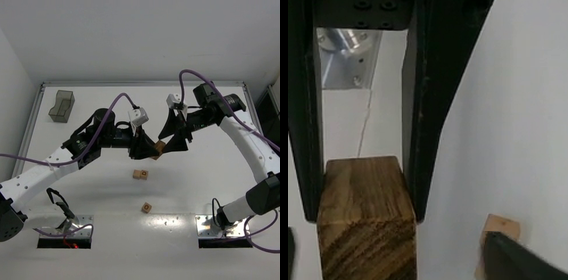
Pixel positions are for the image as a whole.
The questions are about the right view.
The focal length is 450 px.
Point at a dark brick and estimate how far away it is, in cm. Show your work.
Position in the image: (368, 231)
Endpoints: (318, 233), (415, 225)
Apparent size = √((415 − 318)² + (233 − 225)²) = 97 px
Physical size ≈ 2.9 cm
Distance from the camera = focal length × physical size / apparent size = 450 × 2.9 / 97 = 13.5 cm
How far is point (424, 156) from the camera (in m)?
0.149
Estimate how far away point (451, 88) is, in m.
0.137
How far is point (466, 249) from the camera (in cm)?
43.9
